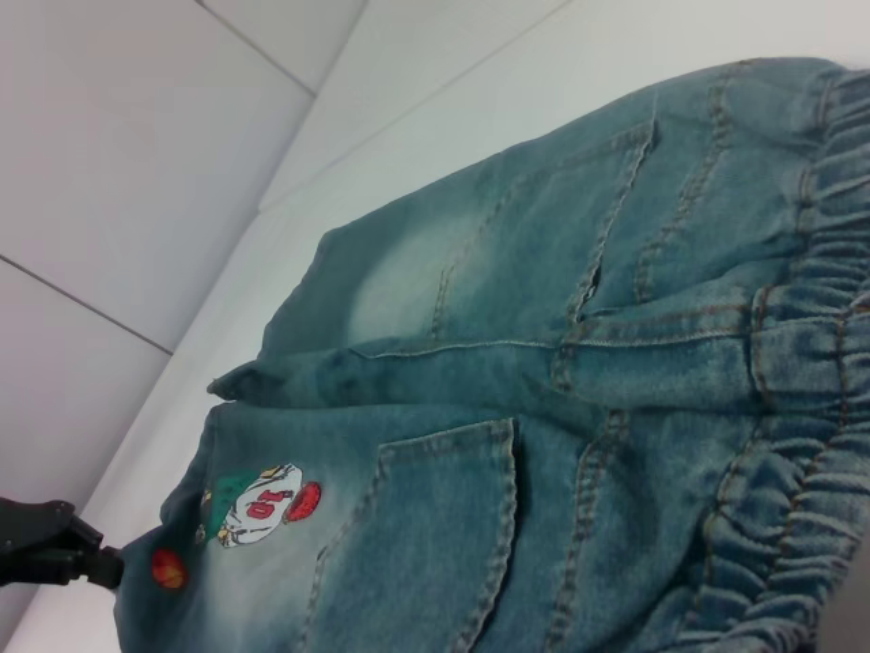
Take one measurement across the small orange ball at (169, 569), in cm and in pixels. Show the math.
Physical span ≈ 2.3 cm
Edge pixels: (169, 550), (169, 588)
Span in the image = 588 − 550 = 38 px
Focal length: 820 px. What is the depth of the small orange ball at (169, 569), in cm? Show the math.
Depth = focal length × physical span ÷ span in the image = 820 × 2.3 ÷ 38 = 49.6 cm
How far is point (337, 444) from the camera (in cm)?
41.4
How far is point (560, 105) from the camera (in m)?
0.481
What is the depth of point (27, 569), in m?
0.489
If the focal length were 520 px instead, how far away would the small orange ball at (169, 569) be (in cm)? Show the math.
Depth = focal length × physical span ÷ span in the image = 520 × 2.3 ÷ 38 = 31.5 cm
